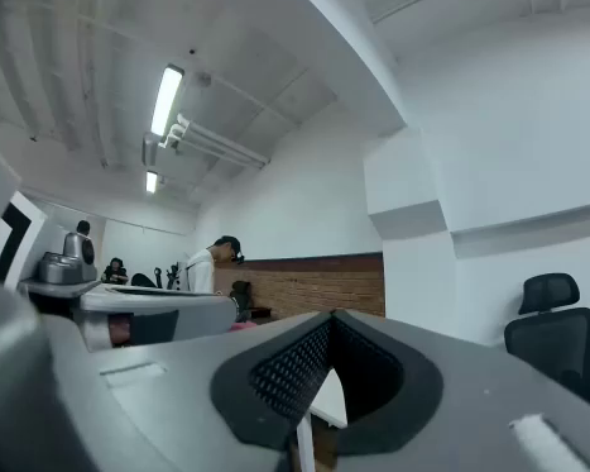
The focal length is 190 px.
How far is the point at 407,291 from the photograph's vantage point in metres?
0.959

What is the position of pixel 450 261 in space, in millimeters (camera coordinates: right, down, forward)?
(798, 153, 790)

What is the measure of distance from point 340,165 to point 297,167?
657 mm

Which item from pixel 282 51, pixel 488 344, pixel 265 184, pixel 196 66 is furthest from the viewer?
pixel 265 184

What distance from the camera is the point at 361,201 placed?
136.4 cm

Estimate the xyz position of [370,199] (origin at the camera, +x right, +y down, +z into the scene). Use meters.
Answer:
(0.450, -0.219, 1.063)

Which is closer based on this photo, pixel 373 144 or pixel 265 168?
pixel 373 144

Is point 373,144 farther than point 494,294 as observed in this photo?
Yes

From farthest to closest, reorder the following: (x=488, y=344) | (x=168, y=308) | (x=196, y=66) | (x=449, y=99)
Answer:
(x=196, y=66) > (x=449, y=99) > (x=488, y=344) > (x=168, y=308)

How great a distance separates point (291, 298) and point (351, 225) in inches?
43.39

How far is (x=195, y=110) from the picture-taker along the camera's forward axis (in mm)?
2227

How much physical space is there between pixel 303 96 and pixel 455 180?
185.4cm

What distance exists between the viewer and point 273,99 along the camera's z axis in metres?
1.935

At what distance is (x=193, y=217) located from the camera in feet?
18.070

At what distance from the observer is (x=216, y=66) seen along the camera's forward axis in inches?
63.94

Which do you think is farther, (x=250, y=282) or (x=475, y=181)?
(x=250, y=282)

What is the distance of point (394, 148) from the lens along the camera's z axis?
0.971m

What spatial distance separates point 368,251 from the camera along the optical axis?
126.6 cm

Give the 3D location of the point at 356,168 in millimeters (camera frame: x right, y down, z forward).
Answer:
(499, -554, 1449)

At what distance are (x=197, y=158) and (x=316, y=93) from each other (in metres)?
2.663

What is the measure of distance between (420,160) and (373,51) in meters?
0.803

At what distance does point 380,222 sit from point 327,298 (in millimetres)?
923

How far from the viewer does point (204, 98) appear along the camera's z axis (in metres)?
2.034
